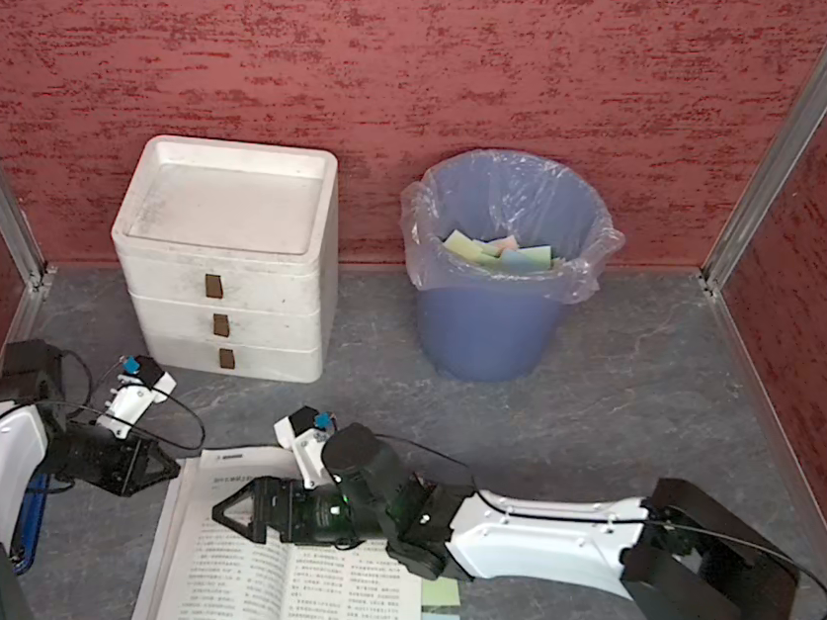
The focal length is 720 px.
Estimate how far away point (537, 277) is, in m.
0.845
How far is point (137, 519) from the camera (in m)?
0.941
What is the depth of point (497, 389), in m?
1.074
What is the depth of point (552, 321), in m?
0.970
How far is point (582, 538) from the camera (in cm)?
53.4
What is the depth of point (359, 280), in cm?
121.9
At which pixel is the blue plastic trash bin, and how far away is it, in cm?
(498, 276), 84.6 cm
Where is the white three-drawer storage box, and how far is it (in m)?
(230, 266), 0.907 m
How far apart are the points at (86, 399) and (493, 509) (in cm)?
43.4
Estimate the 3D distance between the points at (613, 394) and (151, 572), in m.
0.701
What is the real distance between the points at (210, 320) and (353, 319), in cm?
26.5
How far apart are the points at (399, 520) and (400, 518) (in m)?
0.002
